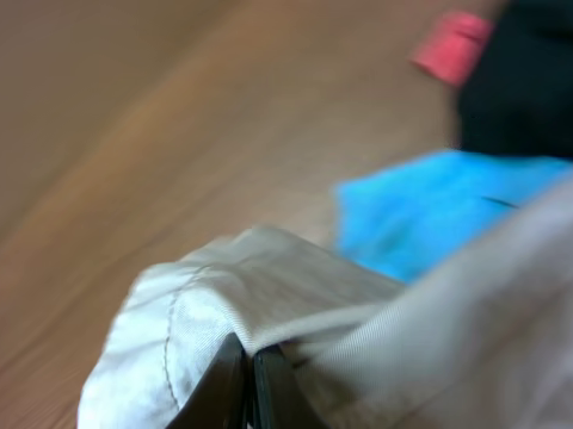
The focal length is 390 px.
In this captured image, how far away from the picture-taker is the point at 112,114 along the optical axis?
0.450 meters

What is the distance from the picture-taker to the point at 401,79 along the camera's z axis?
35.3cm

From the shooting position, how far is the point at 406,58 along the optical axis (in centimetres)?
35.4

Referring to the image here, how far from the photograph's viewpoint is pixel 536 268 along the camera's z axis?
257 mm

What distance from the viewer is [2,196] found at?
443mm

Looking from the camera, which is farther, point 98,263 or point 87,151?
point 87,151

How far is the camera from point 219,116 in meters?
0.403

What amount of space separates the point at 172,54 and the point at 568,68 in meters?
0.367

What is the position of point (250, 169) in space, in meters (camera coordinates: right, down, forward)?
(-0.037, -0.044, 0.383)

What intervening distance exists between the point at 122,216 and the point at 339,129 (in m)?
0.254

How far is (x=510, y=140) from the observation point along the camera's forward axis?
29.1 cm

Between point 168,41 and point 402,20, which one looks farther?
point 168,41

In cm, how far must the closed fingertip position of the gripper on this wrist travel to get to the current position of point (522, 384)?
22.6

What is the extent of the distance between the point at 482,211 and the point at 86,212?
16.00 inches

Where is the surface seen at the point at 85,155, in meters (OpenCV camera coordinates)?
(-0.248, -0.073, 0.453)

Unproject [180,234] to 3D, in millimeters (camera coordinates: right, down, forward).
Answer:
(-111, 21, 395)

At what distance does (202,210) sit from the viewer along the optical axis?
1.286 ft

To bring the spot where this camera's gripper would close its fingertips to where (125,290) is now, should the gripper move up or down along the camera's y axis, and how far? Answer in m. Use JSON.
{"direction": "down", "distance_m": 0.048}

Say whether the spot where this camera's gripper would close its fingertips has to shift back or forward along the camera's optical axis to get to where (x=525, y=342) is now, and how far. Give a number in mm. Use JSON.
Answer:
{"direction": "forward", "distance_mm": 157}

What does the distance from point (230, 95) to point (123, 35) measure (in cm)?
12.6

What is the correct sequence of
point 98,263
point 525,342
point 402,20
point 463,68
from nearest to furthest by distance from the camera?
point 525,342 < point 463,68 < point 402,20 < point 98,263

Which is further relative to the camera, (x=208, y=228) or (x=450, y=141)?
(x=208, y=228)

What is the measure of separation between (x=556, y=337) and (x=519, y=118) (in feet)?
0.475

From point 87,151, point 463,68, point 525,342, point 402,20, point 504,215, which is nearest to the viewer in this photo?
point 525,342

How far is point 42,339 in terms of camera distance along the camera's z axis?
0.429 meters

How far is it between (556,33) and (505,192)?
0.109 meters

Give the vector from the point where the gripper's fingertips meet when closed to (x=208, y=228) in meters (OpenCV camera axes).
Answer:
(-0.070, -0.021, 0.292)
